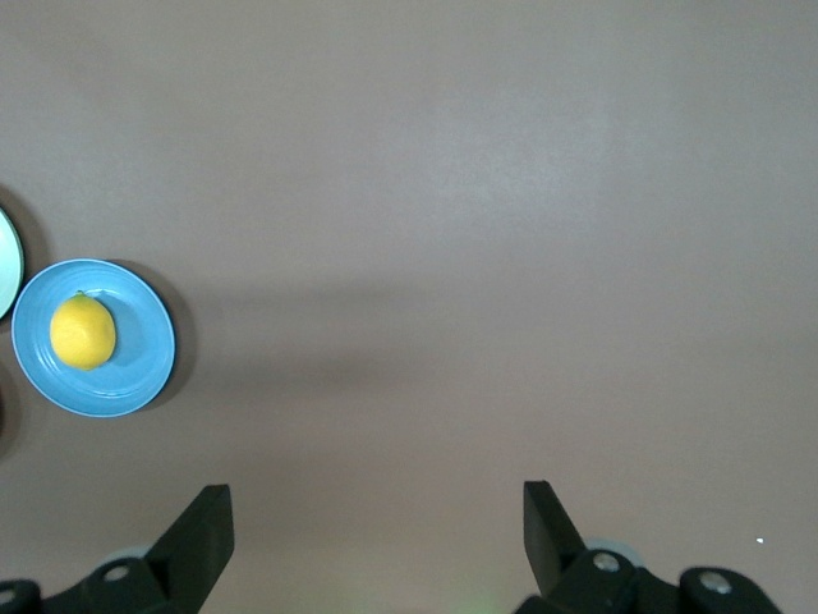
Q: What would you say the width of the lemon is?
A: ~3.0 in
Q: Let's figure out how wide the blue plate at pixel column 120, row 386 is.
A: ~7.8 in
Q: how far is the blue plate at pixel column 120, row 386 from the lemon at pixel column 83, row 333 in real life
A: ~3.7 in
